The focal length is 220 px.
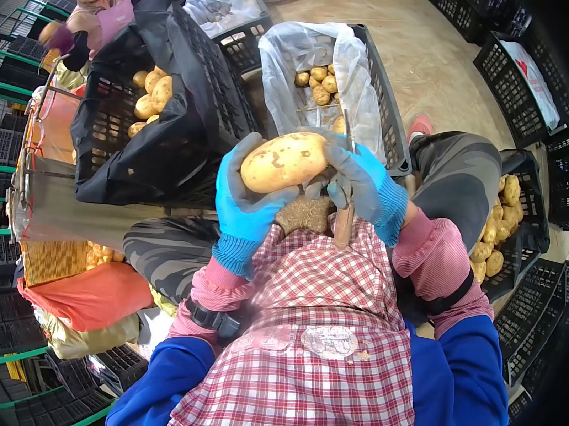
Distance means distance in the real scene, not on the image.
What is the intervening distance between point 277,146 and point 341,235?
174mm

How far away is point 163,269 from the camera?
397 millimetres

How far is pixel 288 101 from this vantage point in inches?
24.53

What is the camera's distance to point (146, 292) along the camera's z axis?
33.86 inches

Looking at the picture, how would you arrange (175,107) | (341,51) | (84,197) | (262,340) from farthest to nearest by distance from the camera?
(341,51) > (84,197) > (175,107) > (262,340)

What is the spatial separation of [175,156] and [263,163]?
0.751ft

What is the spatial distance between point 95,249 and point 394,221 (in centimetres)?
110.4

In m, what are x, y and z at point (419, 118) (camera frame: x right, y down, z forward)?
(0.508, -0.336, 0.637)

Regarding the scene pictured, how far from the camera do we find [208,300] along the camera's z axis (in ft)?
0.96

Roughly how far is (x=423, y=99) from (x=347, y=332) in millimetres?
867

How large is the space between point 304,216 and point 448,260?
55.3 cm

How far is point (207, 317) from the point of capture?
29.6 centimetres

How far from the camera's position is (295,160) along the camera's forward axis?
0.759 feet

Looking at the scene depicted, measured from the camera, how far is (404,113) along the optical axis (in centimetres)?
66.4

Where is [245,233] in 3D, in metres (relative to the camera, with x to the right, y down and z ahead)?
(-0.049, 0.026, 0.269)

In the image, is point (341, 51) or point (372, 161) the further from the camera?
point (341, 51)

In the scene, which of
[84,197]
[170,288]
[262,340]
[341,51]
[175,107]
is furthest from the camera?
[341,51]

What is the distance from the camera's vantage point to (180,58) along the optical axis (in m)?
0.23

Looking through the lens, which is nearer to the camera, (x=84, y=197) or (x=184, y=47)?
(x=184, y=47)

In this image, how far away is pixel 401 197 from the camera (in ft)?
0.81

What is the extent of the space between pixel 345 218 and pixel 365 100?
431mm

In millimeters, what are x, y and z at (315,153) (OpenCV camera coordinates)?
(36, -66, 238)
